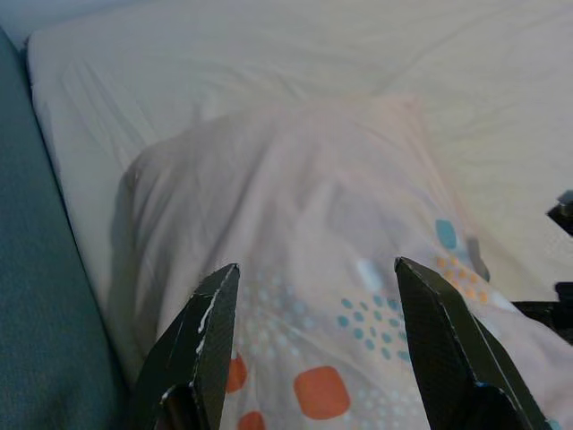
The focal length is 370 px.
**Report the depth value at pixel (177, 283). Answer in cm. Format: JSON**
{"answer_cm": 30}

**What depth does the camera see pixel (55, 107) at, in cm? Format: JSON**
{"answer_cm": 51}

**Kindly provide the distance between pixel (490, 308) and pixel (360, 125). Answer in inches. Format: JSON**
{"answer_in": 8}

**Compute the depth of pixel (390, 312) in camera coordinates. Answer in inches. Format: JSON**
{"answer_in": 10}

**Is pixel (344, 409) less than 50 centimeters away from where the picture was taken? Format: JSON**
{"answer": true}

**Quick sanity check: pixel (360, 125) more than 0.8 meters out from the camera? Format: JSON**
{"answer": false}

